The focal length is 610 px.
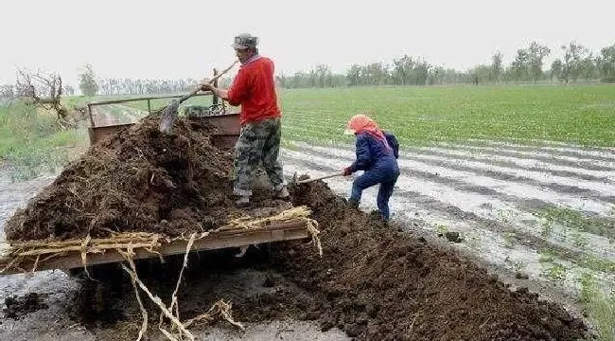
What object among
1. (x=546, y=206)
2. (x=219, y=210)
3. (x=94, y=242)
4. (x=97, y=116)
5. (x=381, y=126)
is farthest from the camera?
(x=97, y=116)

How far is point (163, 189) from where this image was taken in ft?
19.1

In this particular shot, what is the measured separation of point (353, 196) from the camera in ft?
25.2

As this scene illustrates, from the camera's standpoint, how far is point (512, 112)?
29.7 meters

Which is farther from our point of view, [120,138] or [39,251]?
[120,138]

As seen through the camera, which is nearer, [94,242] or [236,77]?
[94,242]

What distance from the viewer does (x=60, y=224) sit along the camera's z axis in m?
5.13

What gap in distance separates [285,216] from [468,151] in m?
11.5

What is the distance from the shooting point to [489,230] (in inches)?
314

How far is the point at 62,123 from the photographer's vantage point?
88.8 feet

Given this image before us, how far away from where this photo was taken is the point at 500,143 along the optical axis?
17250mm

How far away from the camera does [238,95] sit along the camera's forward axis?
6.14 meters

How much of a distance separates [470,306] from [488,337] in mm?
357

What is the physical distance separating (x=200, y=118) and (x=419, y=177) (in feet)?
18.4

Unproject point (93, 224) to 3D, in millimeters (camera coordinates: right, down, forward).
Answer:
(-1753, 437, 5016)

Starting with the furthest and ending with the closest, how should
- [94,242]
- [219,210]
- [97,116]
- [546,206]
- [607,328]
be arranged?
1. [97,116]
2. [546,206]
3. [219,210]
4. [94,242]
5. [607,328]

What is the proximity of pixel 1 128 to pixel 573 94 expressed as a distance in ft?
127

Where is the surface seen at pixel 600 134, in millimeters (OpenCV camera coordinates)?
(8753, -1061, 18328)

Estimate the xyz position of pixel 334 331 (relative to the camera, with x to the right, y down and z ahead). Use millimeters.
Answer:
(220, 1309, 5004)

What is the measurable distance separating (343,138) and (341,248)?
13851 mm

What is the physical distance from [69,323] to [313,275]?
2.28m

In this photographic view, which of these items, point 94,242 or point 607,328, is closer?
point 607,328

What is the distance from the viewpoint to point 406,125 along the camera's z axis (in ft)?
78.6
